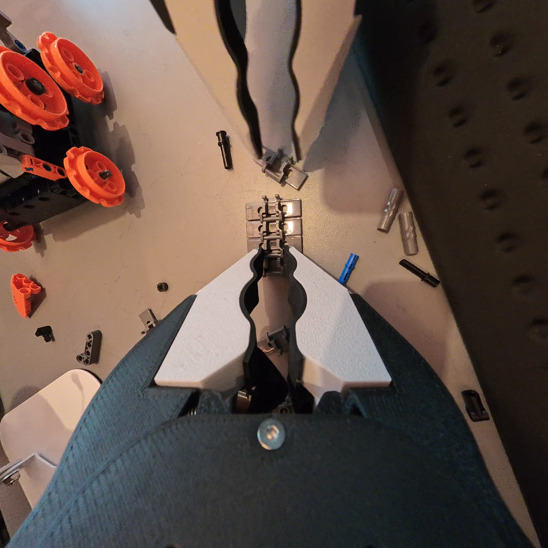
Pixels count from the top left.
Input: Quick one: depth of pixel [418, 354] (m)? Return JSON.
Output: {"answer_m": 0.071}
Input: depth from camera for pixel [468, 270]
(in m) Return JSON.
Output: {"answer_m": 0.119}
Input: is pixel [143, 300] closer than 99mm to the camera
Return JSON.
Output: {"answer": false}
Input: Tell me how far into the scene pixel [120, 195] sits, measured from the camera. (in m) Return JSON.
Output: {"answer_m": 0.170}
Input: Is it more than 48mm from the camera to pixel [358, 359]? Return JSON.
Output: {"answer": true}
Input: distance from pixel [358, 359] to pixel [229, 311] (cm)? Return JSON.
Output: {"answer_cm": 4.7}
